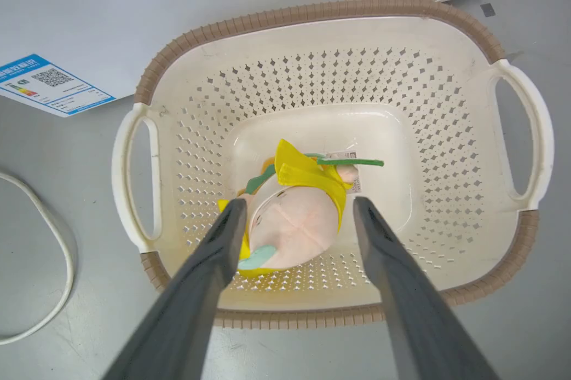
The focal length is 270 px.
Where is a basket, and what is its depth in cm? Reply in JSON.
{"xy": [361, 77], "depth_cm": 28.9}
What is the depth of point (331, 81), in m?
0.295
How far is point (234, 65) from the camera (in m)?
0.254
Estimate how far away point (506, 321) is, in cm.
32.8
